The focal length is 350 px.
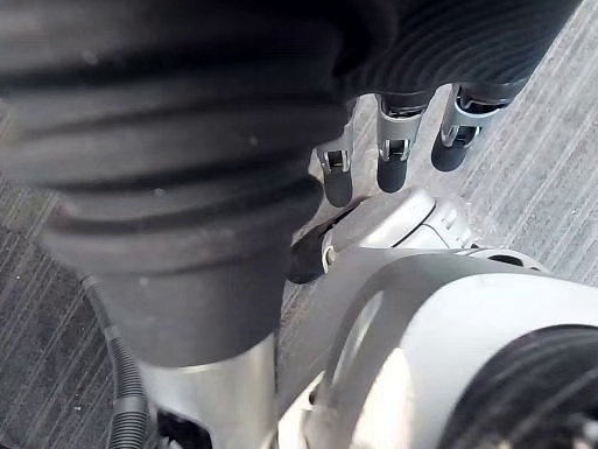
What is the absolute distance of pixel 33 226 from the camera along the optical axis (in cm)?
58.6

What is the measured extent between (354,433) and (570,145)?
666mm

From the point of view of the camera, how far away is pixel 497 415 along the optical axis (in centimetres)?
7.7

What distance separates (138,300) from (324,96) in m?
0.048

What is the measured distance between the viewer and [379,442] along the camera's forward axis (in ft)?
0.340

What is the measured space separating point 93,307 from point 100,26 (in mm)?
643

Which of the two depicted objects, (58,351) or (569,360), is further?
(58,351)

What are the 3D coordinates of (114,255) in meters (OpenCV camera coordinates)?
(-0.028, 0.005, 0.054)

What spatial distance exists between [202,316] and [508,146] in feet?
2.136

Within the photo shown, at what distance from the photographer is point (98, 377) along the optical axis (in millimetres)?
573

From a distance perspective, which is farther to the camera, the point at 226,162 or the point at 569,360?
the point at 569,360

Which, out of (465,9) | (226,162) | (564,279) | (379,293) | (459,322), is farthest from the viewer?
(564,279)

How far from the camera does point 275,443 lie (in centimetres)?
9.0

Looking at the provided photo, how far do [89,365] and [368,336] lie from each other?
1.994 ft

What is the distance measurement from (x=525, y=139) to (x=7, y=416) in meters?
0.979

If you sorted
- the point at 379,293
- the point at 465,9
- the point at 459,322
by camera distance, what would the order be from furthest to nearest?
the point at 379,293, the point at 459,322, the point at 465,9

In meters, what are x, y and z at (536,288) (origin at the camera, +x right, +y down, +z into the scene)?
(0.080, 0.022, 0.117)

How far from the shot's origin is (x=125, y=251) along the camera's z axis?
2.12 inches

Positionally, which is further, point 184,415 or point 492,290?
point 492,290

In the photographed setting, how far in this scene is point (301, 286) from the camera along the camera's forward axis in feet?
1.972

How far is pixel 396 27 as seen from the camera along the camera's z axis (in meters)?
0.072

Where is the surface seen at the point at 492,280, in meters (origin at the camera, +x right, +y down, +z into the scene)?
(0.069, 0.020, 0.125)

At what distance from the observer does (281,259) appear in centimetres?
6.5
